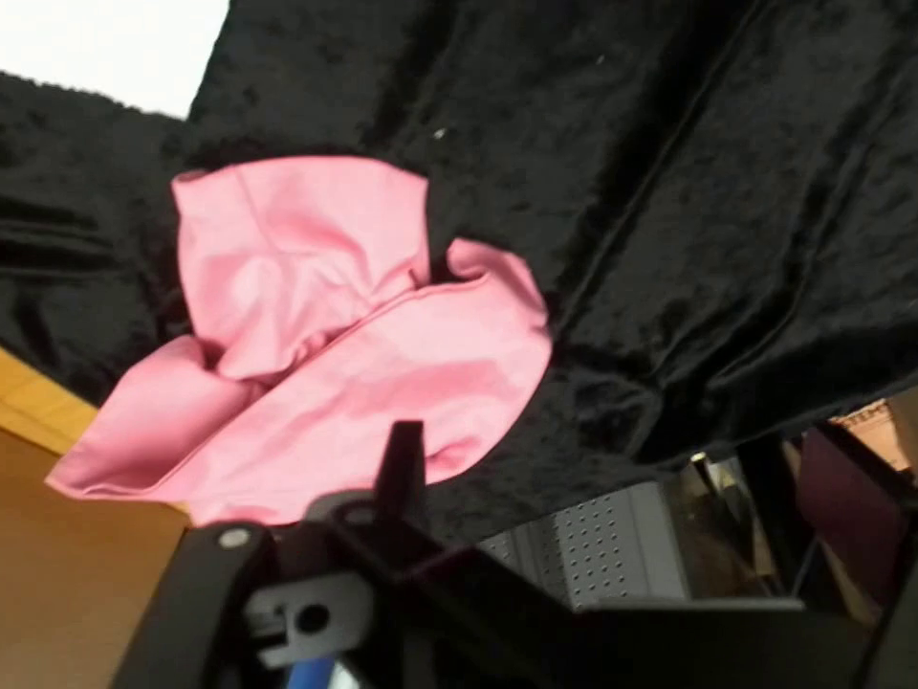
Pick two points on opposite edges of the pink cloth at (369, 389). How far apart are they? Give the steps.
Physical size ≈ 17.6 cm
Opposite edges: (190, 313), (494, 443)
Size in the image = √((494 − 190)² + (443 − 313)²) = 331 px
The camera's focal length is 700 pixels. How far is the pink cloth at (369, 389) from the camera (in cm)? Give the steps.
Distance = focal length × physical size / size in the image = 700 × 17.6 / 331 = 37.2 cm
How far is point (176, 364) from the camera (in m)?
0.37
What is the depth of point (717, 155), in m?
0.32
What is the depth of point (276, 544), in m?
0.11
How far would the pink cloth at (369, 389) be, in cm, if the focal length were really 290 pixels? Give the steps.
Distance = focal length × physical size / size in the image = 290 × 17.6 / 331 = 15.4 cm
